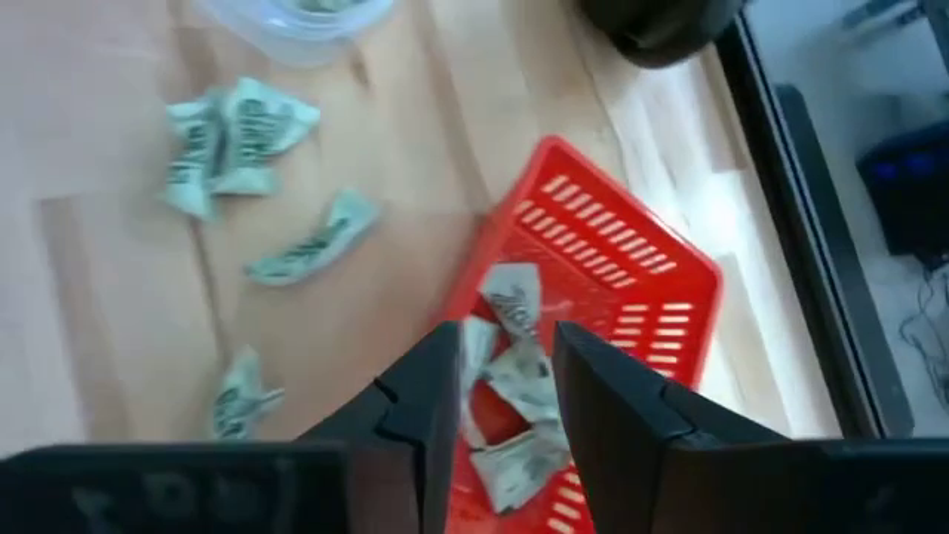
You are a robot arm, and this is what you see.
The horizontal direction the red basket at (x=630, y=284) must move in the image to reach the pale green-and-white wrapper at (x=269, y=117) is left.
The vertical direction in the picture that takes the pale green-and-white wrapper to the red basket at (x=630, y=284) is down.
